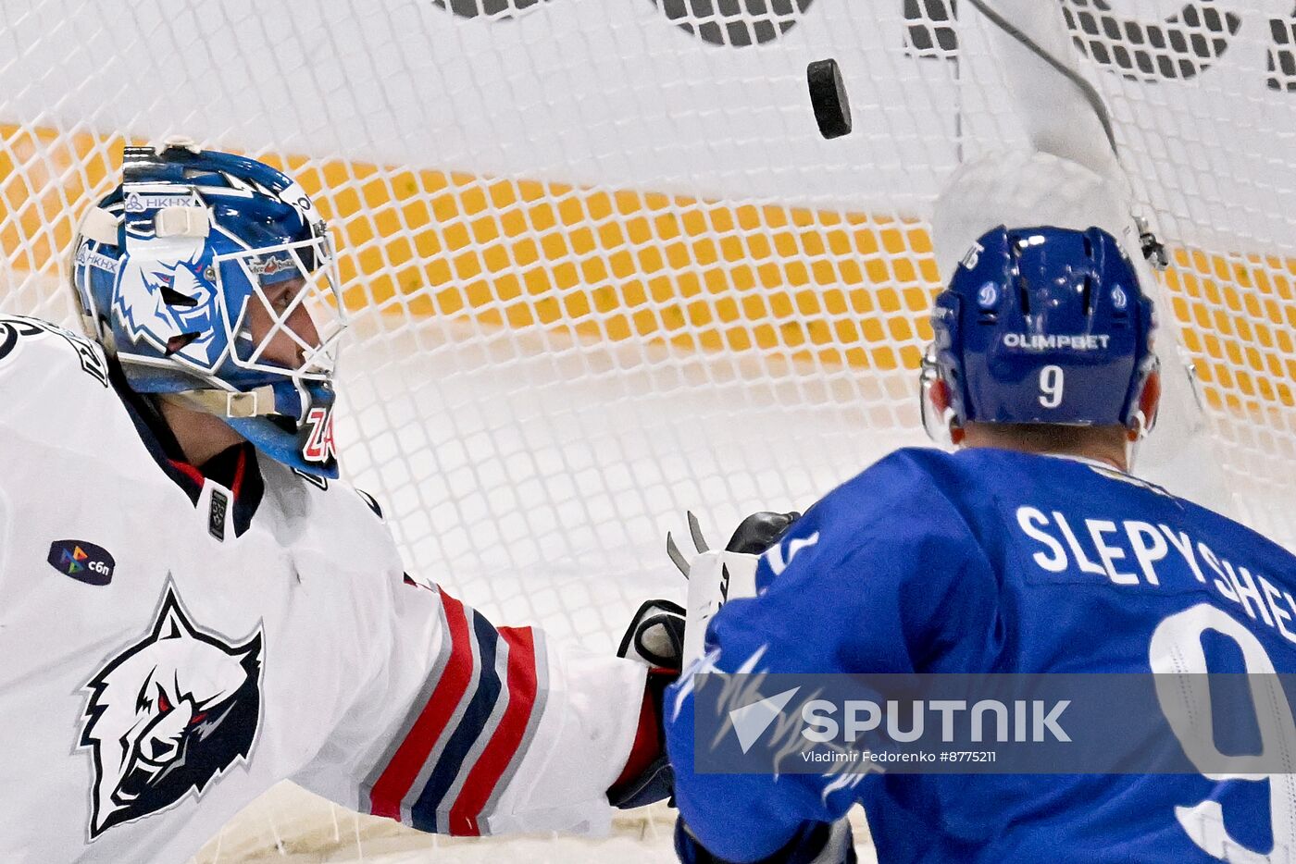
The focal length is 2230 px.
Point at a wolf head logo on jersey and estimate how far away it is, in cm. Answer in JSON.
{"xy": [168, 715], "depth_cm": 189.5}
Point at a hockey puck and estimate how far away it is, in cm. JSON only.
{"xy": [828, 99], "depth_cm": 224.0}
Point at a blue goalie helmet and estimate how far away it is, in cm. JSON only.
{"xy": [219, 294], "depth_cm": 195.7}
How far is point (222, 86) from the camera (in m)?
2.68
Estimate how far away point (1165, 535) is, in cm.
167.9
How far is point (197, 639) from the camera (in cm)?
189.5
